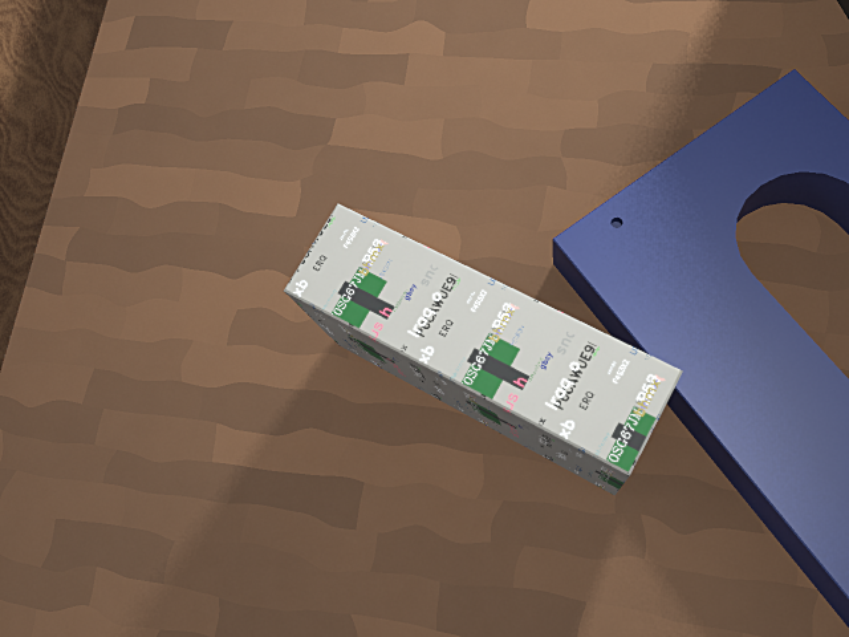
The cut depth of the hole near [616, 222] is 0.4 centimeters.
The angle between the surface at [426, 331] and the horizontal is 0 deg.
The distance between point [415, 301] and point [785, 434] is 14.1 centimeters.
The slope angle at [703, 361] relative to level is 0 deg.
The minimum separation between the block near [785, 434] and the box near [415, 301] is 0.6 centimeters.
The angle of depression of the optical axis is 71 deg.
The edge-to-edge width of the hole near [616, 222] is 0.5 centimeters.
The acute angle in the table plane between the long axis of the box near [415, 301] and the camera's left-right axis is 30 deg.
